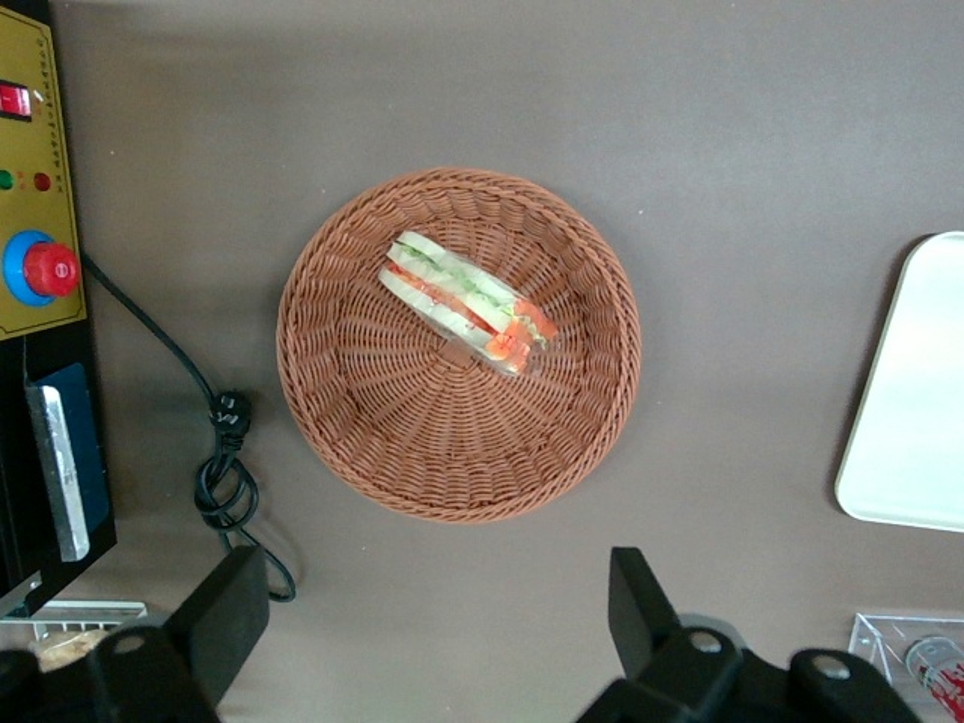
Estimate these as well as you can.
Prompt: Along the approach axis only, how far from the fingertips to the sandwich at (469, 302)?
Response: Approximately 0.257 m.

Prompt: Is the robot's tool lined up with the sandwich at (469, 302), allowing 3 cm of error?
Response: nope

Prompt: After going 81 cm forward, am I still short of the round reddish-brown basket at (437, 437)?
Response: nope

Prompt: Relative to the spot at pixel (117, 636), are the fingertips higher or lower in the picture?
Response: Higher.

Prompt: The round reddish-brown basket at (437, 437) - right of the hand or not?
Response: nope

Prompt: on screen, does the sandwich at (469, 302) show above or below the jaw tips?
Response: Above.

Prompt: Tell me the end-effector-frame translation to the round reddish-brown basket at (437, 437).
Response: Left: 0.030 m, down: 0.071 m, forward: 0.364 m.

